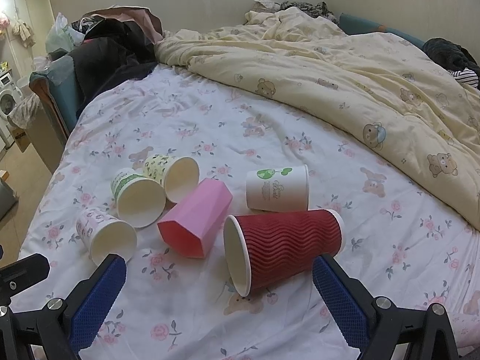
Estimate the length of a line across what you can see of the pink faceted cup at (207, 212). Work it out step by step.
Physical span ≈ 10.8 cm
Endpoints: (172, 248), (229, 191)
Span in pixels = √((229 - 172)² + (248 - 191)²) = 81 px
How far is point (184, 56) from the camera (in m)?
0.74
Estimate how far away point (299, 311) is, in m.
0.21
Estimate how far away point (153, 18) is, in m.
0.99
